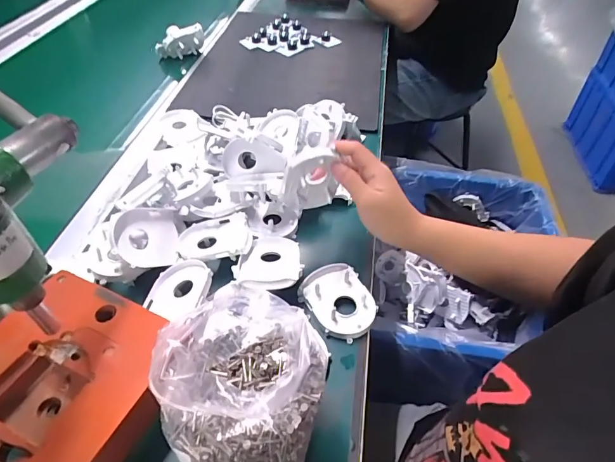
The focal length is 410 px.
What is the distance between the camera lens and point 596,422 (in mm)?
192

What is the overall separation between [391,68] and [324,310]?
68.7 centimetres

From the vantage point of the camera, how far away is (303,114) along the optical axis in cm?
58.5

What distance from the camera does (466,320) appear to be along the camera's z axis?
785 millimetres

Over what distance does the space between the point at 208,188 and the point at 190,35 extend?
468mm

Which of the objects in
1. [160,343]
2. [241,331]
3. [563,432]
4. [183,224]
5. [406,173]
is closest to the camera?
[563,432]

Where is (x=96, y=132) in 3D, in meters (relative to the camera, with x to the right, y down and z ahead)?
(-0.825, -0.382, 1.600)

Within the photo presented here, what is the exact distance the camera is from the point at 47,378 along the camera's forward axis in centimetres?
34.5

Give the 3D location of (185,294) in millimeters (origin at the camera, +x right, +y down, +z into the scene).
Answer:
(-127, 66, 425)

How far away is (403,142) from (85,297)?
124.0 cm

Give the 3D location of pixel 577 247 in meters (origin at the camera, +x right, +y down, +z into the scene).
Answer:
(0.265, 0.017, 0.403)

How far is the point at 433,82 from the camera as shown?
1037mm

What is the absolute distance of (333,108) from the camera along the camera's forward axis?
1.925ft

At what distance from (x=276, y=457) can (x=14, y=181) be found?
24.2cm

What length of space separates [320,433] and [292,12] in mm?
1117

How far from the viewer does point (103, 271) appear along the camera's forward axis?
1.422 ft

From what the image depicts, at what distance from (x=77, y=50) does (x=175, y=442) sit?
4.786ft

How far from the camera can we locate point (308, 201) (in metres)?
0.463

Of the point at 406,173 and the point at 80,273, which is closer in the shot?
the point at 80,273

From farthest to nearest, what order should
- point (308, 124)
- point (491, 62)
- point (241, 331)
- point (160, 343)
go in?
1. point (491, 62)
2. point (308, 124)
3. point (241, 331)
4. point (160, 343)

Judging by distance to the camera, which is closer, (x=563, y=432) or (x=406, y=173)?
(x=563, y=432)

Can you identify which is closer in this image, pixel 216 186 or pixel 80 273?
pixel 80 273

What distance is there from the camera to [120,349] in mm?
333
